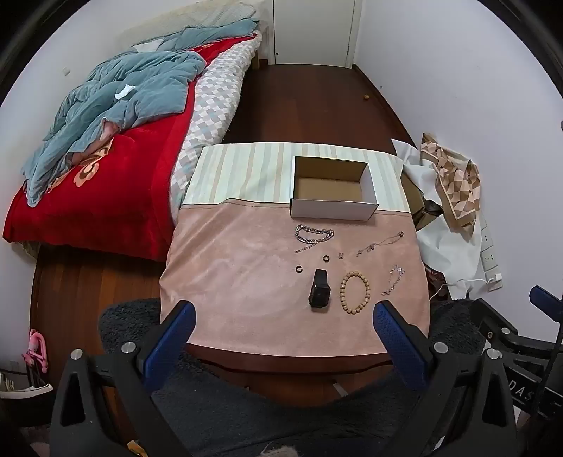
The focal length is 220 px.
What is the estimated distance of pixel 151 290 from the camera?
834mm

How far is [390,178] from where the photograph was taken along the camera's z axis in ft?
1.742

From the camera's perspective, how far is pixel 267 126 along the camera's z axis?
4.209 ft

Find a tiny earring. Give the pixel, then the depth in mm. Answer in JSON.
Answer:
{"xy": [340, 255], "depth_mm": 435}

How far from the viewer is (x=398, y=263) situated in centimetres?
43.0

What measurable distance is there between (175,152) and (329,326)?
0.570 metres

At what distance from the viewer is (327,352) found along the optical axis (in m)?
0.357

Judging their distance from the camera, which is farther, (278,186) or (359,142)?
(359,142)

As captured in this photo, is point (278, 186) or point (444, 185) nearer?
point (278, 186)

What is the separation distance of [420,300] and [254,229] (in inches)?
15.90

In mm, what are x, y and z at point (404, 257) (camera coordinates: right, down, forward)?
(276, 42, 436)

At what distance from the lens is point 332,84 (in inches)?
62.80

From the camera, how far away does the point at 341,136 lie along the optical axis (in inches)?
49.19

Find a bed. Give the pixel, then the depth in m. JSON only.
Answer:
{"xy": [105, 168], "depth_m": 0.487}

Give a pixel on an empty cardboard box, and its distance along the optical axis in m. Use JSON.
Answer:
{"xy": [369, 207], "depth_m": 0.422}

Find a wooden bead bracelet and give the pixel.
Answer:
(354, 291)

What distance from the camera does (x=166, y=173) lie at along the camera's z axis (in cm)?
47.3

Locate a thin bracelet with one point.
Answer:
(393, 279)

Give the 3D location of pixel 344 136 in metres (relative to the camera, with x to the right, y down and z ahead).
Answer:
(0.398, -0.664, 1.252)

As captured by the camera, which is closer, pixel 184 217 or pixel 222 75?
pixel 184 217

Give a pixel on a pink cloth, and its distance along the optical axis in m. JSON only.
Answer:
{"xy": [232, 281], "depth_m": 0.415}

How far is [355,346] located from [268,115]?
1.472m

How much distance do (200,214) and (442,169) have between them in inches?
42.25
